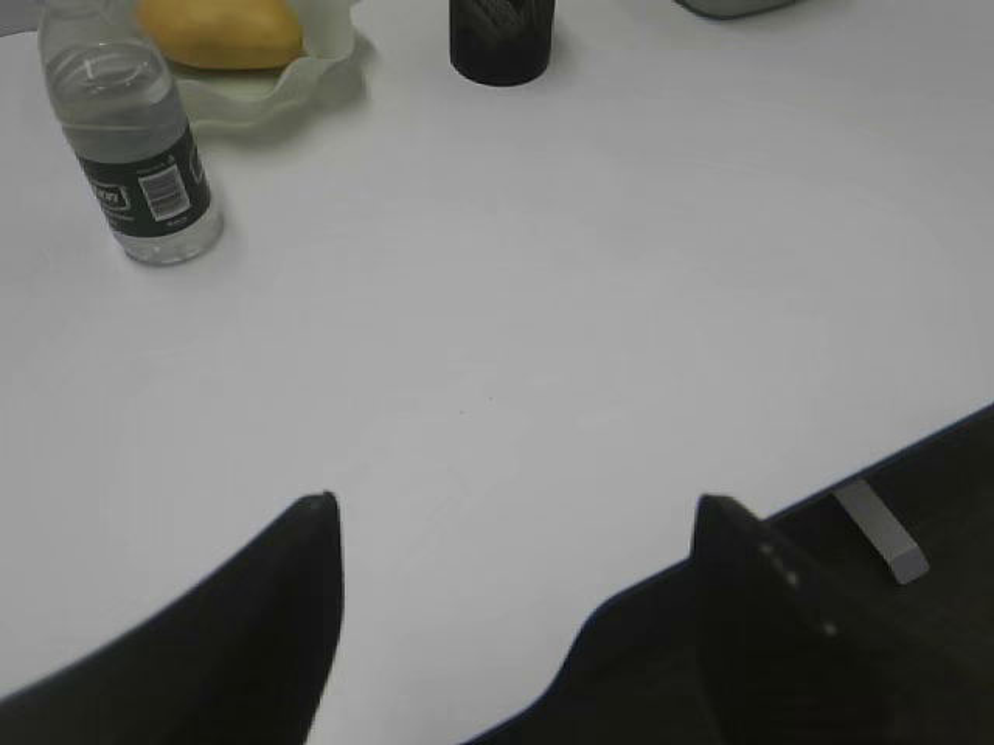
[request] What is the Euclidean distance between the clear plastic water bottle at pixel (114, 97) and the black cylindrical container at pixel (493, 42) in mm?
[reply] approx. 272 millimeters
